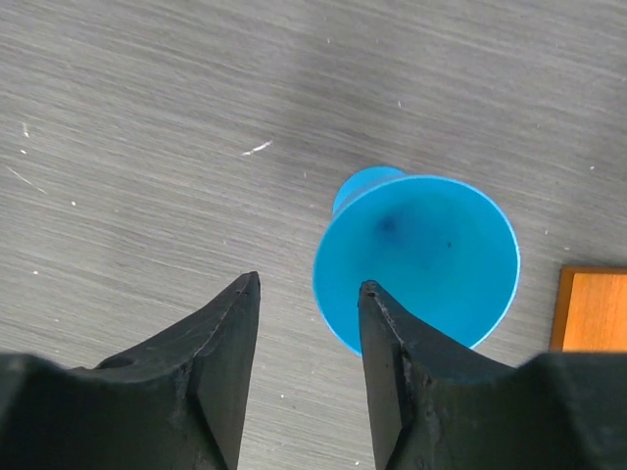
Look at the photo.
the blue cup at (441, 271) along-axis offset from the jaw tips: 47 mm
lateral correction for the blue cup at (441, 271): Right
